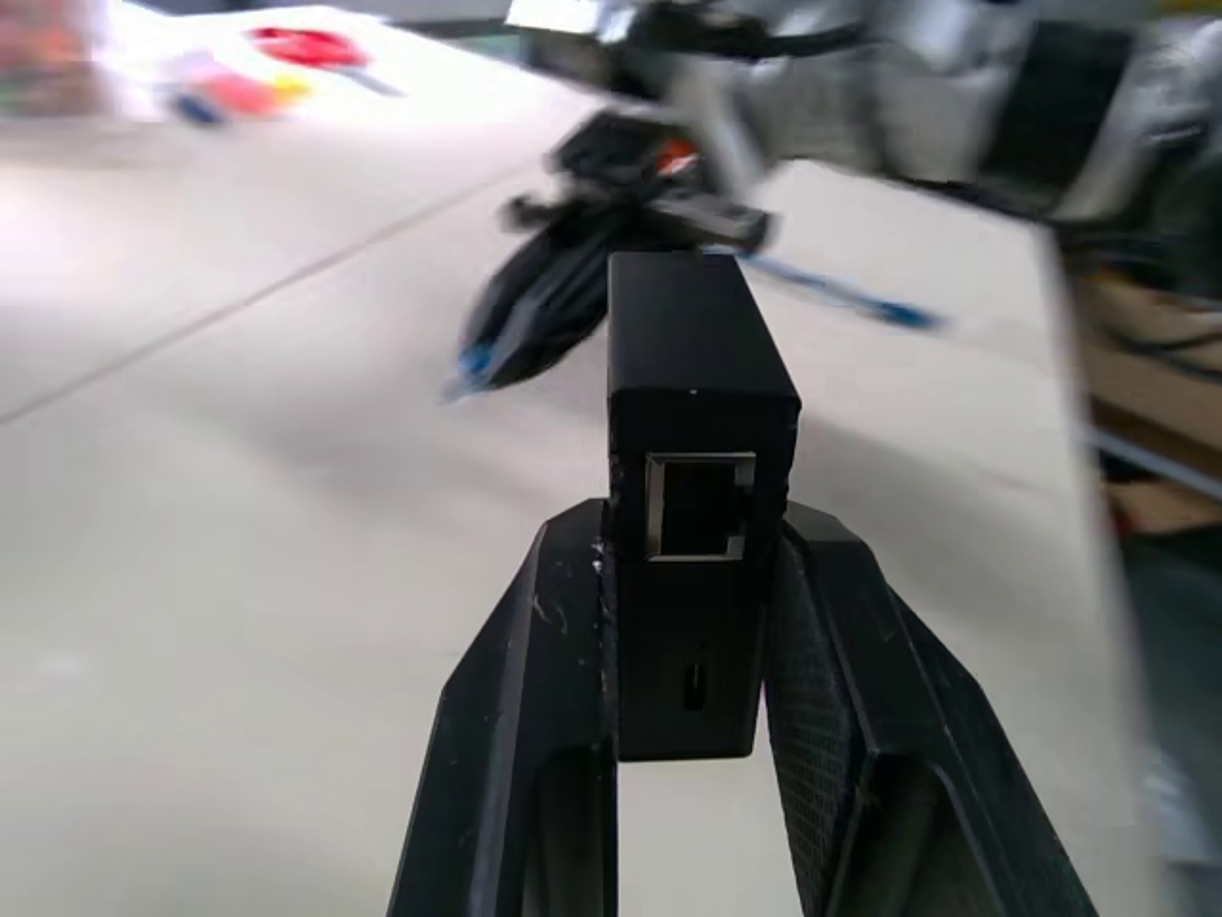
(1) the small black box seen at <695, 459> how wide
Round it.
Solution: 2 centimeters
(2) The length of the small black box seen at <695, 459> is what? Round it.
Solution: 7 centimeters
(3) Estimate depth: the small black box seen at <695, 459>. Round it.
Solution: 8 centimeters
